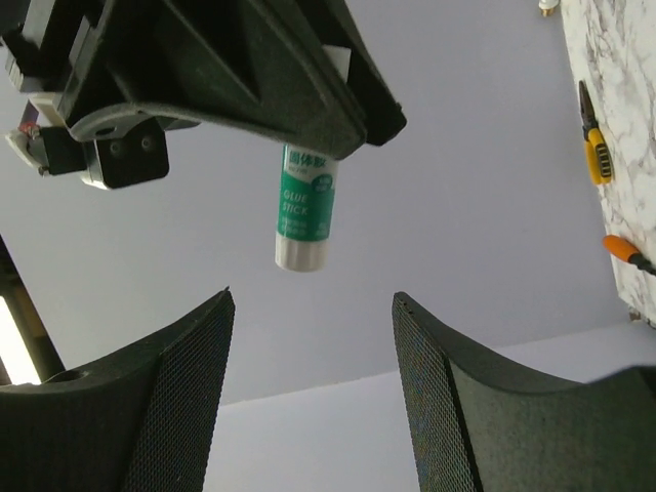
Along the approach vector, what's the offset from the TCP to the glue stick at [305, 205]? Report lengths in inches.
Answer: 0.7 inches
